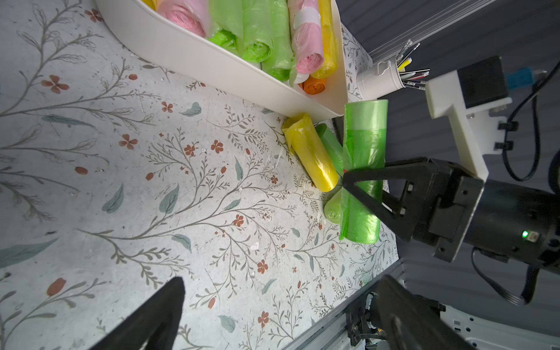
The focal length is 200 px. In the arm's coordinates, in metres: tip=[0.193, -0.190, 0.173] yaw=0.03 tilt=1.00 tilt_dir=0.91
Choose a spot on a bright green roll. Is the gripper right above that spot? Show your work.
Bright green roll: at (364, 114)
Going straight down, the gripper lands at: (173, 255)
Error right in the image: about 0.103 m
Error up in the image: about 0.121 m
Image right, in the arm's axes = (cos(yaw), sin(yaw)) = (cos(0.03), sin(0.03)) = (1.000, 0.030)
Image up, in the arm's axes = (-sin(yaw), cos(yaw)) = (-0.030, 1.000)
Move = error right * image right + error up * image up = 0.103 * (1.000, 0.030) + 0.121 * (-0.030, 1.000) = (0.099, 0.124) m
New position = tip + move = (0.193, -0.190) + (0.099, 0.124) = (0.292, -0.066) m
Distance to move = sqrt(0.099^2 + 0.124^2) = 0.159 m
Lined up (within 0.02 m)? 0.159 >= 0.02, so no
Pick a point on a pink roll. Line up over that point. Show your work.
Pink roll: at (306, 32)
Going straight down, the gripper lands at: (173, 255)
Error right in the image: about 0.124 m
Error up in the image: about 0.290 m
Image right, in the arm's axes = (cos(yaw), sin(yaw)) = (cos(0.03), sin(0.03)) = (1.000, 0.030)
Image up, in the arm's axes = (-sin(yaw), cos(yaw)) = (-0.030, 1.000)
Move = error right * image right + error up * image up = 0.124 * (1.000, 0.030) + 0.290 * (-0.030, 1.000) = (0.115, 0.294) m
New position = tip + move = (0.193, -0.190) + (0.115, 0.294) = (0.308, 0.104) m
Distance to move = sqrt(0.115^2 + 0.294^2) = 0.316 m
Already lined up (within 0.02 m)? 0.316 >= 0.02, so no
